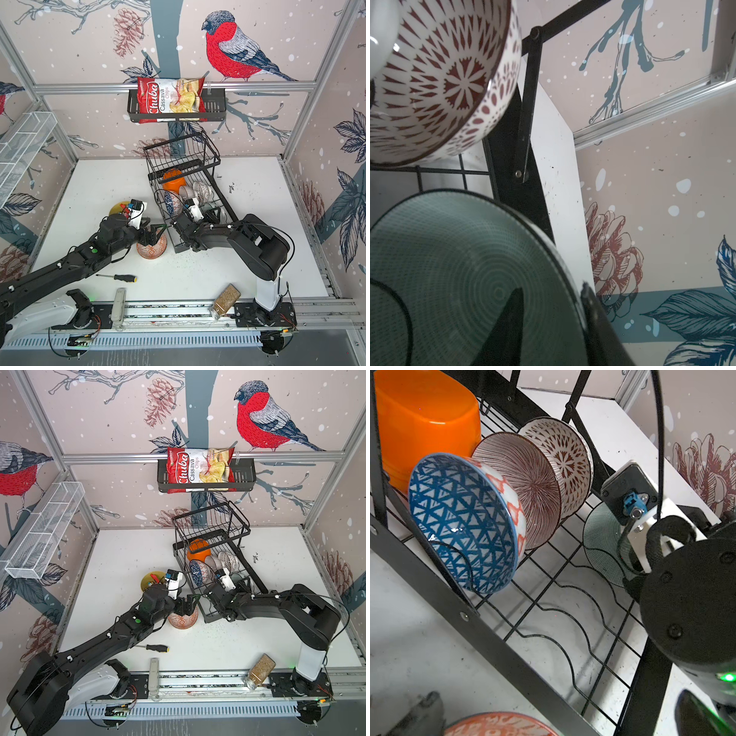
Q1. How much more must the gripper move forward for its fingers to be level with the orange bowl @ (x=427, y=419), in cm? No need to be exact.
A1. 19 cm.

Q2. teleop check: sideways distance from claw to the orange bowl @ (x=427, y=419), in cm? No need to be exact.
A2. Left by 11 cm.

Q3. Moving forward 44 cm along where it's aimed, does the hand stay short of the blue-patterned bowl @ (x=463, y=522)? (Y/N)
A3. N.

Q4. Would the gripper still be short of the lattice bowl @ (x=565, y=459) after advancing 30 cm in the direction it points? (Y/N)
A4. N.

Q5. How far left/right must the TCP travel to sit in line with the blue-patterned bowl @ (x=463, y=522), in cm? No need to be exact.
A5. Left by 9 cm.

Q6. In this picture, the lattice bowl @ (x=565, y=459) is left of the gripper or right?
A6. Right.

